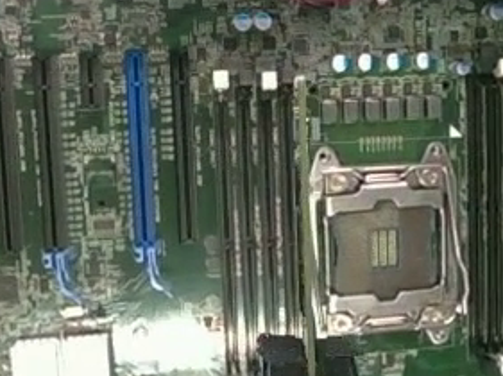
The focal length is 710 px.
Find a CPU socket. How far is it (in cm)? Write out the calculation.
Pixel: (385, 230)
Endpoints: (385, 165), (391, 329)
Apparent span = √((391 - 385)² + (329 - 165)²) = 164 px
Physical span ≈ 8.3 cm
Depth = focal length · physical span / apparent span = 710 · 8.3 / 164 = 35.9 cm
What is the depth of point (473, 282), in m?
0.357
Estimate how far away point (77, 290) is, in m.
0.336
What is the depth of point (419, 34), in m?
0.348
